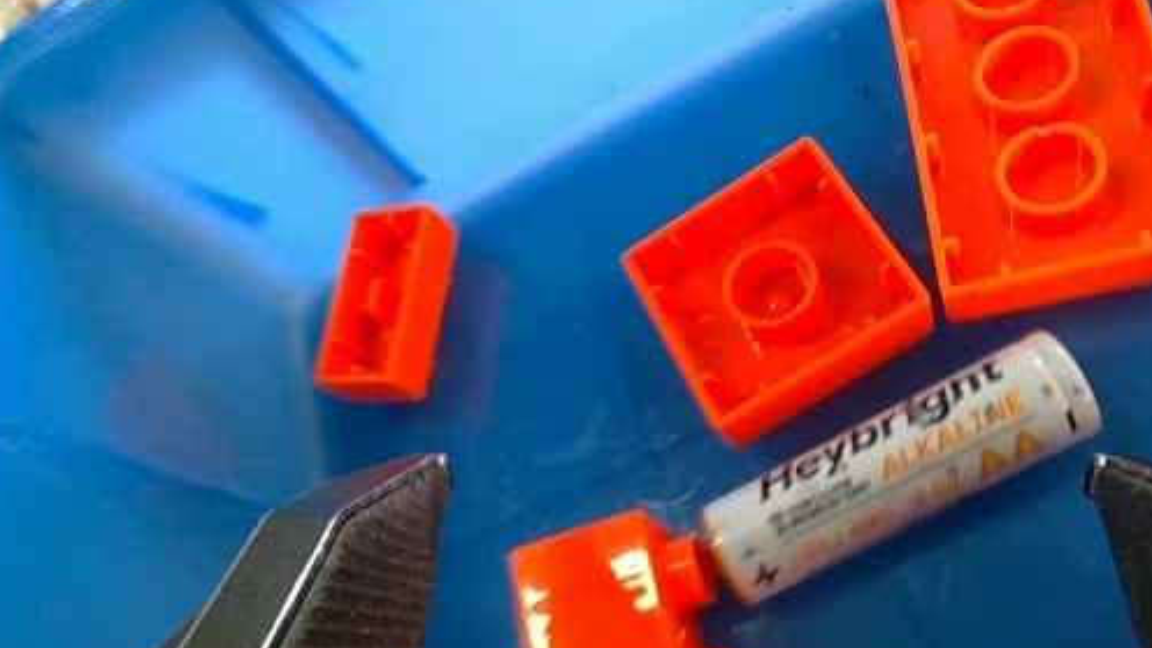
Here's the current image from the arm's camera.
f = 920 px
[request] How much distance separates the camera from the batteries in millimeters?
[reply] 124 mm
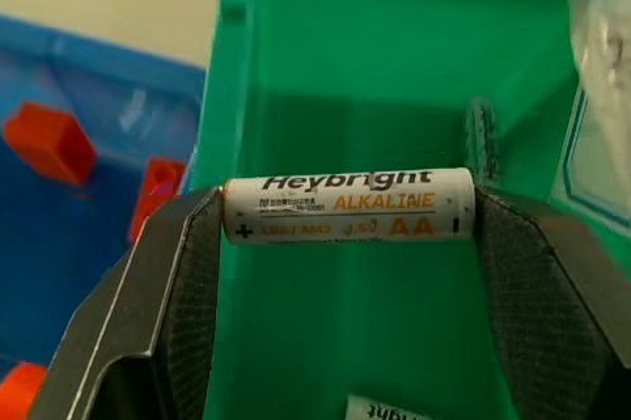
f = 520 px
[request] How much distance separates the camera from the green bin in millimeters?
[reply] 210 mm
